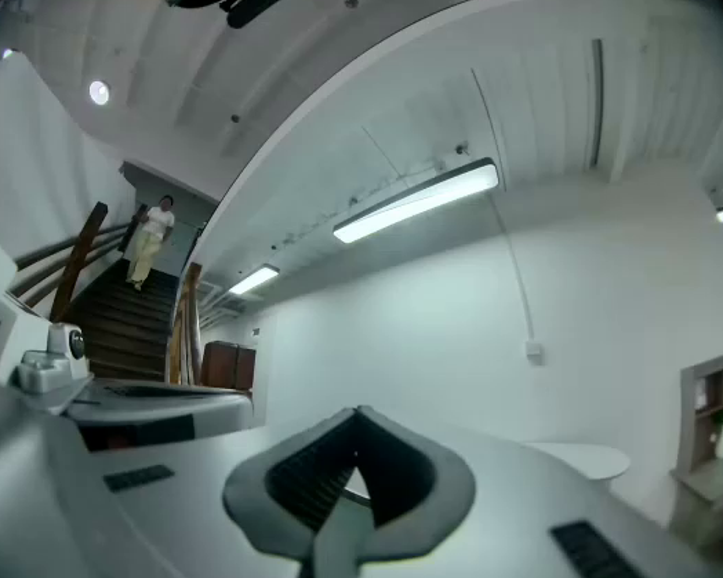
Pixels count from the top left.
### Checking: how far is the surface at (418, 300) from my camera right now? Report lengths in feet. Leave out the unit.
5.4

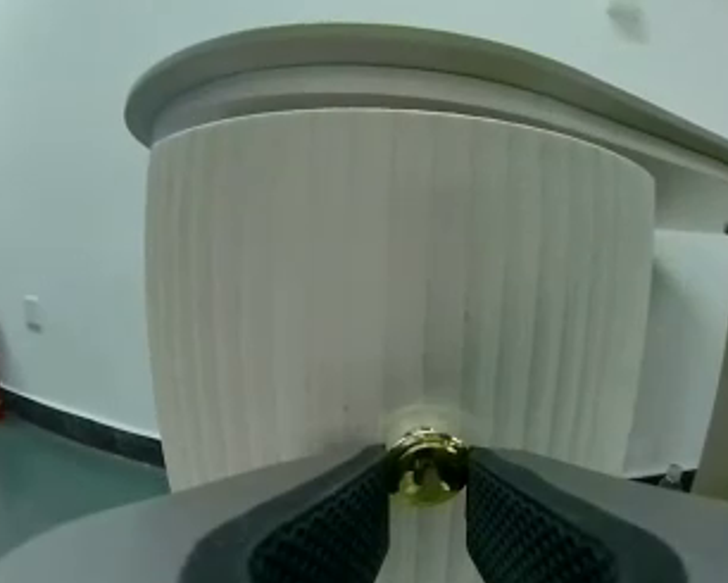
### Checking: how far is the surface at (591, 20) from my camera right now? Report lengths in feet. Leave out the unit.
2.1

